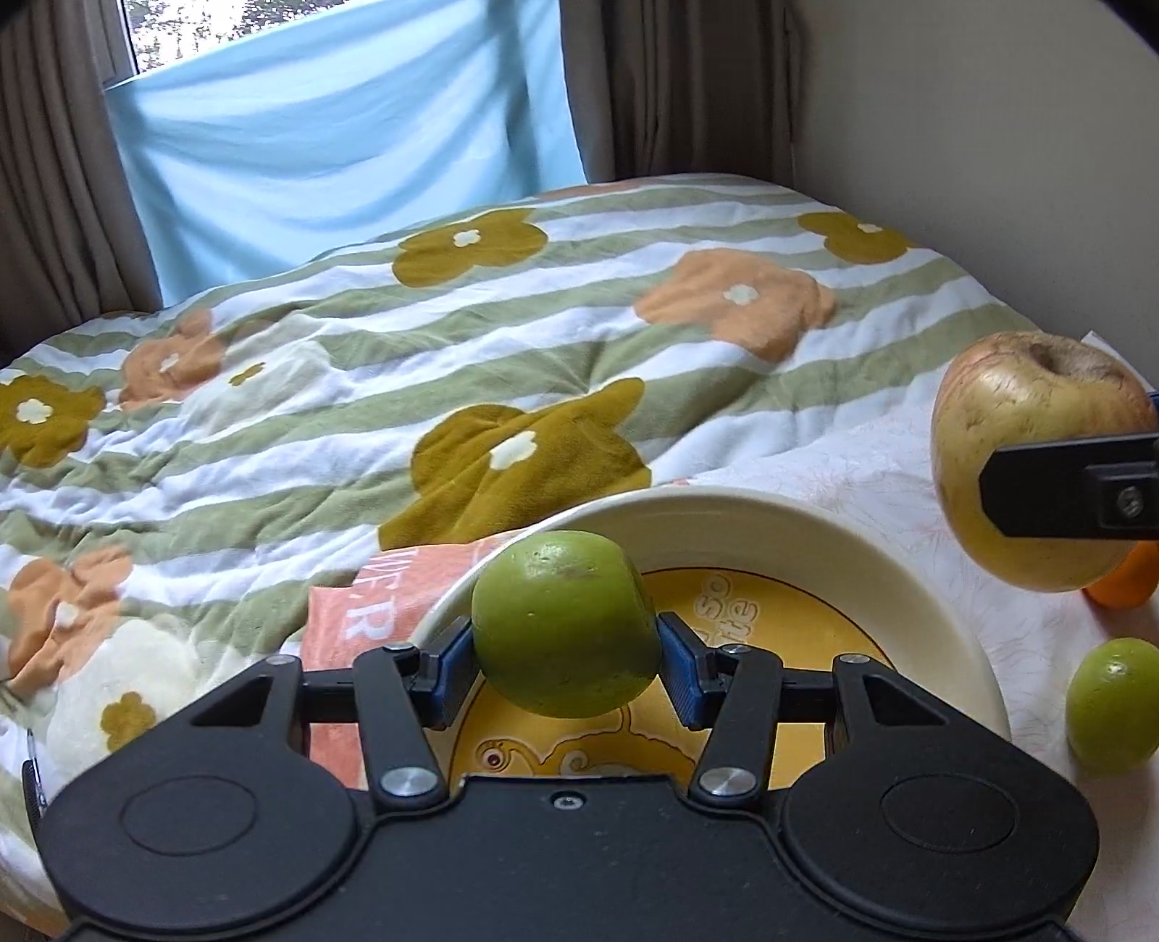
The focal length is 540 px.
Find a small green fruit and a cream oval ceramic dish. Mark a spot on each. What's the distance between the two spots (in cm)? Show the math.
Small green fruit: pixel (561, 609), depth ≈ 12.0 cm
Cream oval ceramic dish: pixel (779, 574), depth ≈ 18.7 cm
Gap in the image plane ≈ 7.9 cm
Depth gap = 18.7 - 12.0 = 6.7 cm
Straight-line distance = √(gap in the image plane² + depth gap²) = √(7.9² + 6.7²) = 10.4 cm
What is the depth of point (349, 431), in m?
0.585
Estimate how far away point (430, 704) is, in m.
0.100
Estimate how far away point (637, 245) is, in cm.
78.6
